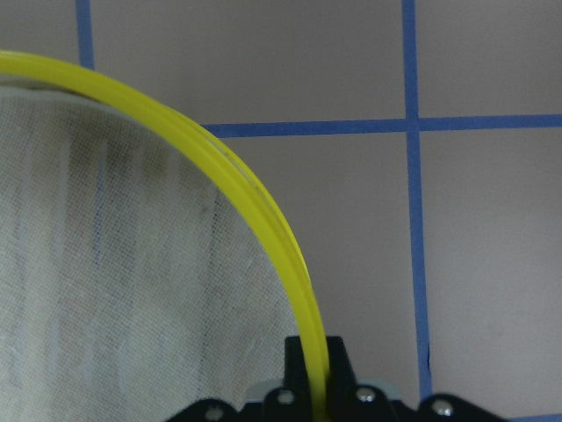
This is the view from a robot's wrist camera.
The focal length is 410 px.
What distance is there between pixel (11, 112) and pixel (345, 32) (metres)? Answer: roughly 0.225 m
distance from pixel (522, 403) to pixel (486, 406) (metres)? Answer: roughly 0.031 m
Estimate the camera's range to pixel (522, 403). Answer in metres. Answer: roughly 0.321 m
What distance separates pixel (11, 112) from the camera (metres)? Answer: roughly 0.164 m
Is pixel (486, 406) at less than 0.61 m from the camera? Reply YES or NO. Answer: YES
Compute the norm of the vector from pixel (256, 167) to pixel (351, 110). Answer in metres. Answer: roughly 0.082 m
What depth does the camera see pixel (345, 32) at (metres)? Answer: roughly 0.300 m
